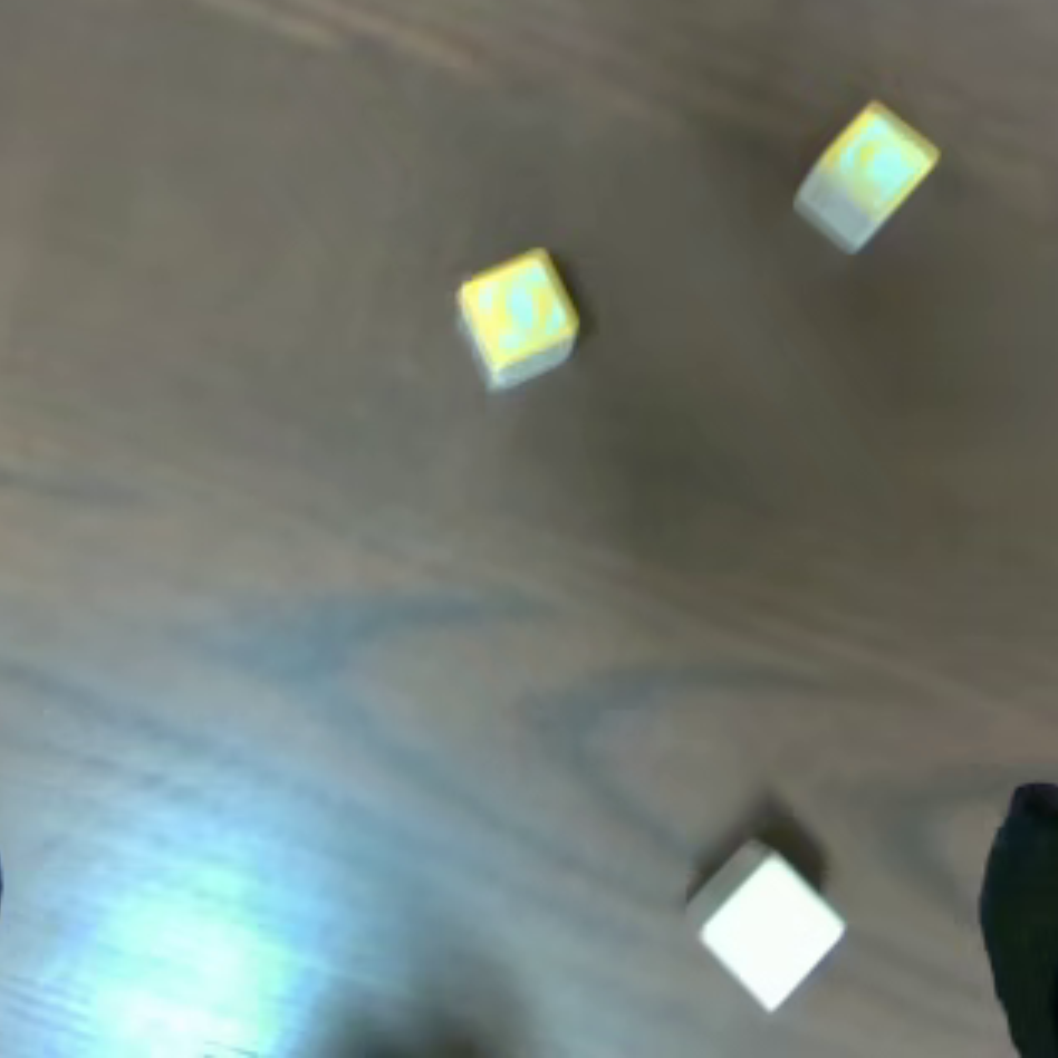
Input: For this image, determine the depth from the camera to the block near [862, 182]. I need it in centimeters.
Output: 35.9 cm
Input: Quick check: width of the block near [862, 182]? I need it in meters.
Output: 0.042 m
